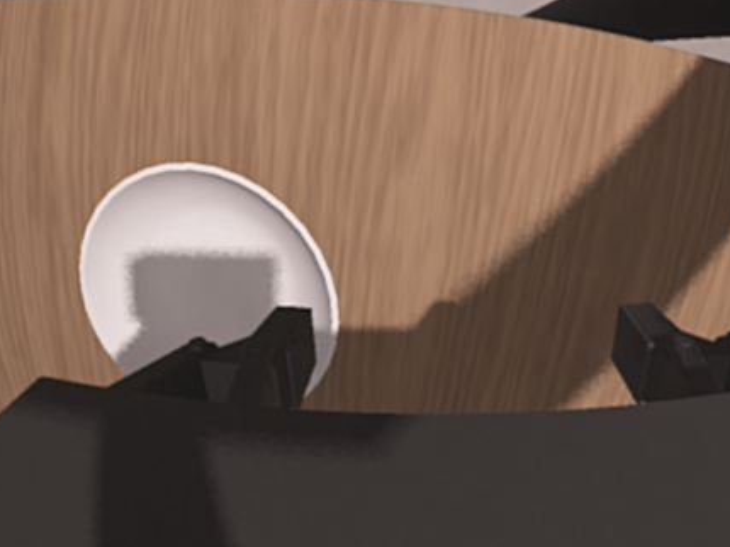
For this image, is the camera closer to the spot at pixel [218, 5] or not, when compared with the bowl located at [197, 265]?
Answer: yes
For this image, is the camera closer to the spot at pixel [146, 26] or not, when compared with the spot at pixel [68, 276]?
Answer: yes
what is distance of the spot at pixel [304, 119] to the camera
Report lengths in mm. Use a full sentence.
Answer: In camera coordinates, the spot at pixel [304, 119] has a depth of 271 mm.
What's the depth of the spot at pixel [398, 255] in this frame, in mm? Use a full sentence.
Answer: The distance between the camera and the spot at pixel [398, 255] comes out to 295 mm.
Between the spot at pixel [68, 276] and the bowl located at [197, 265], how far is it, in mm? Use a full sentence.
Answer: The distance separating the bowl located at [197, 265] and the spot at pixel [68, 276] is roughly 107 mm.
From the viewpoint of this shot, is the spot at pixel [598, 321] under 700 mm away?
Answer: yes
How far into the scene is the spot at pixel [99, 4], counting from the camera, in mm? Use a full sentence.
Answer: The camera is separated from the spot at pixel [99, 4] by 256 mm.
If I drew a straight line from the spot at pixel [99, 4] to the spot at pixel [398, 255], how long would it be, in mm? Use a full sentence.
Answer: Going straight from the spot at pixel [99, 4] to the spot at pixel [398, 255] covers 233 mm.
